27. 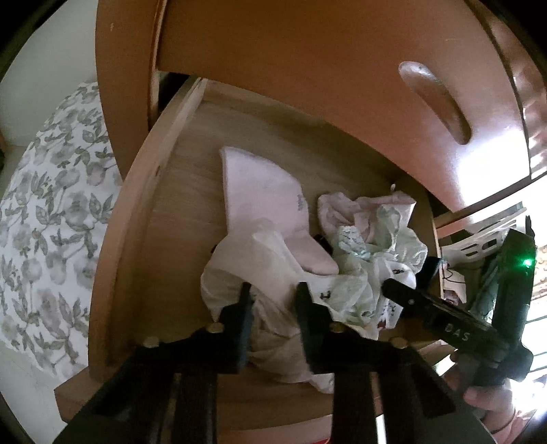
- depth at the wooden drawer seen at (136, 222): 11.6 cm
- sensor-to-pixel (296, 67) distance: 9.4 cm
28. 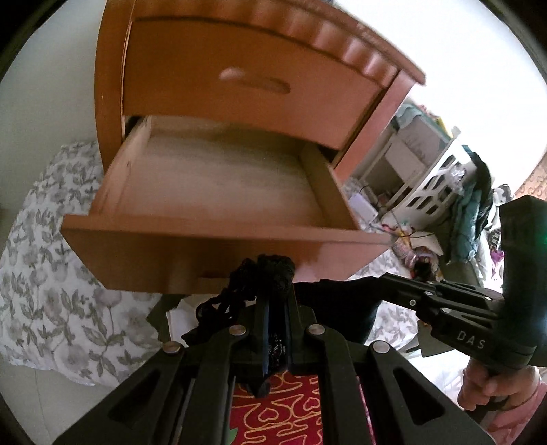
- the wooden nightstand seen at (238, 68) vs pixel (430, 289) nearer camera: Pixel (430, 289)
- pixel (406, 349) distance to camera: 96.2 cm
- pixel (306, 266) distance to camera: 24.9 cm
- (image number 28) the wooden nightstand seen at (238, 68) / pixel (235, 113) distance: 6.9 cm
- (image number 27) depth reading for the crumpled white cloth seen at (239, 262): 11.7 cm
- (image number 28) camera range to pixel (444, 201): 71.9 cm
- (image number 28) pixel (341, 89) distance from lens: 24.4 cm
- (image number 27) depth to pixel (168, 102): 13.4 cm
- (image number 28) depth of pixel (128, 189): 25.4 cm
